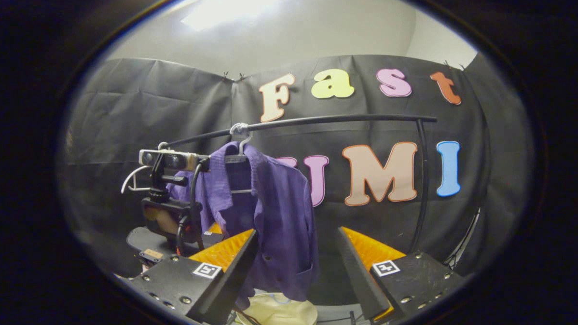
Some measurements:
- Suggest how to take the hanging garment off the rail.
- Lift the hanger's hook off the rail
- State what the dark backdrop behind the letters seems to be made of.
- It seems to be made of black fabric or a similar flexible sheet.
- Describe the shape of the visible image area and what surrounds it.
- Rounded fisheye view with black edges
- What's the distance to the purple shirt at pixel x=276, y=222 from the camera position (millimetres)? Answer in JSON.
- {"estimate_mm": 395}
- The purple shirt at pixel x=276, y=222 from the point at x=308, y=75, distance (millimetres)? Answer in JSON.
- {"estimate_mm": 950}
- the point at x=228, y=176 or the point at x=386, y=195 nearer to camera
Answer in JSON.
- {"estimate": "point at x=228, y=176"}
